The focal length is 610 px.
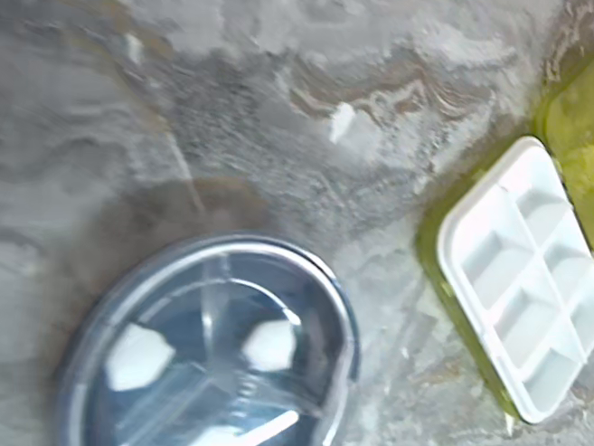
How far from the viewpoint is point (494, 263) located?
0.211 m

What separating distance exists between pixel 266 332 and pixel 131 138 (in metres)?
0.059

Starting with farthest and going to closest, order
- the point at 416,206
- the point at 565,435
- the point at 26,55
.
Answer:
the point at 565,435 > the point at 416,206 > the point at 26,55

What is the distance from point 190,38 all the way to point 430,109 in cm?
8.5

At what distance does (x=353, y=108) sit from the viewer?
0.202 meters

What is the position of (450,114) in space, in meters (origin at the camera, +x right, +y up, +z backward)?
(0.057, 0.037, -0.221)

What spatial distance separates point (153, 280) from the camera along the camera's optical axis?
16.9 centimetres

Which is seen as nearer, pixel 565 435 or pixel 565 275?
pixel 565 275

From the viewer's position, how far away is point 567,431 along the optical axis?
26.4 centimetres

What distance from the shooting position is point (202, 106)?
18.1 cm

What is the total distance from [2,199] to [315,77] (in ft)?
0.273

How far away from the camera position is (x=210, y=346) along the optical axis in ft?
0.579

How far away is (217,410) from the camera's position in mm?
180

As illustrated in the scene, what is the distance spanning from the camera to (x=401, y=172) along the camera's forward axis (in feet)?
0.697

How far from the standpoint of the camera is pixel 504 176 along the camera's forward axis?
0.215 meters

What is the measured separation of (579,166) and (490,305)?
3.52 inches

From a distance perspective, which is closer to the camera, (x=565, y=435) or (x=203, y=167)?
(x=203, y=167)

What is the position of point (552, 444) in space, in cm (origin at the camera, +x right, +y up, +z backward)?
(11.2, -9.3, -26.1)

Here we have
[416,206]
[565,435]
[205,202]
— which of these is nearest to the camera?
[205,202]

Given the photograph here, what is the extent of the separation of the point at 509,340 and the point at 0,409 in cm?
14.8

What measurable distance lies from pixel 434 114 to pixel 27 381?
13.5cm

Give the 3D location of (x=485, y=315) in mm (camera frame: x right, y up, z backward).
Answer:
(67, -32, -213)

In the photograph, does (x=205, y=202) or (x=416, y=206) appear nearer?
(x=205, y=202)
